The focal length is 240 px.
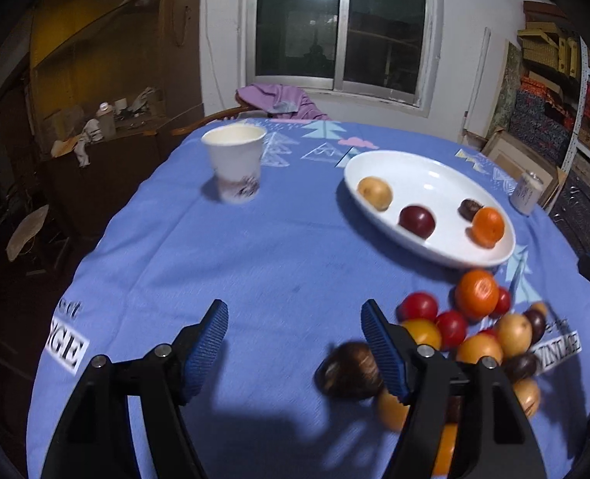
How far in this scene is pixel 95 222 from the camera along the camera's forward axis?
102.6cm

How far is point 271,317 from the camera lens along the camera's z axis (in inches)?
6.83

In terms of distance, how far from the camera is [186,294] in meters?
0.178

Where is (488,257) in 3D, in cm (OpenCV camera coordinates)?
(23.2, 2.0, 21.3)

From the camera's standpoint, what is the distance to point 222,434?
0.104m

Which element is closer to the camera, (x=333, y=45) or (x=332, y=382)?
(x=332, y=382)

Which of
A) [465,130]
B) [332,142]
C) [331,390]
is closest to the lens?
[331,390]

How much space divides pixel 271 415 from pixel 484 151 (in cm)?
178.7

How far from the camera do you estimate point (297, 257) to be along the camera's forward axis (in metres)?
0.222

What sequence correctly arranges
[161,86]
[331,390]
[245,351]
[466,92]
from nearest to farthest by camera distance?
[331,390] < [245,351] < [161,86] < [466,92]

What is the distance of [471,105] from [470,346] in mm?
1654

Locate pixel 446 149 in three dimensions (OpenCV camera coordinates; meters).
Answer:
(0.415, -0.250, 0.520)

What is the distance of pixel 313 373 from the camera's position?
5.59 inches

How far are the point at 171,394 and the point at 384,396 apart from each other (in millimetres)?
121

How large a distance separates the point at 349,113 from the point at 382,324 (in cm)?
142.0

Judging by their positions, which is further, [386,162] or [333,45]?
[333,45]

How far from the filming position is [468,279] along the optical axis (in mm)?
166

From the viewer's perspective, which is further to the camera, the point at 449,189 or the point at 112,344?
the point at 449,189

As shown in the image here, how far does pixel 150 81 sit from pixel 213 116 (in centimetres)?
59.4

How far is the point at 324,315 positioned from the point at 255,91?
1097mm

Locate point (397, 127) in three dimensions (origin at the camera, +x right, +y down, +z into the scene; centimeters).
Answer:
(63.7, -69.6, 125.7)

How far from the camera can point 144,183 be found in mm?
303

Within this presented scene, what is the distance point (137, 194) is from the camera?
0.908 ft
